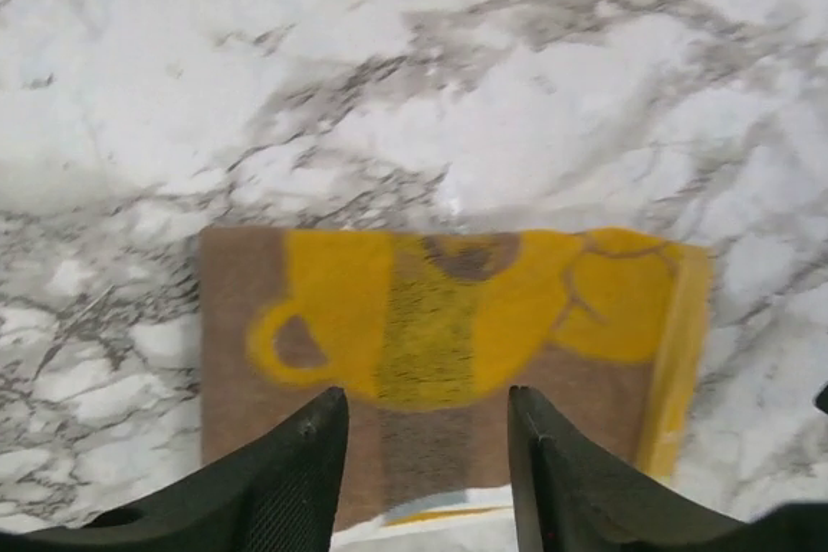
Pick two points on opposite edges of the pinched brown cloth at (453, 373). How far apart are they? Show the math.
True span ~ 12.4 cm
Edge pixels: (453, 502), (455, 236)
Span in the image = sqrt((455 - 453)**2 + (502 - 236)**2) = 266 px
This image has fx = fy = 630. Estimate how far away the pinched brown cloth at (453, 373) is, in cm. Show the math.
Depth = focal length * true span / span in the image = 630 * 12.4 / 266 = 29.4 cm
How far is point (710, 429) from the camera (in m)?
0.383
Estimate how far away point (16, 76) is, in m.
0.224
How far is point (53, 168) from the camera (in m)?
0.231
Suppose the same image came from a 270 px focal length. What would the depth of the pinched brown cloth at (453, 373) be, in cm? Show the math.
Depth = focal length * true span / span in the image = 270 * 12.4 / 266 = 12.6 cm
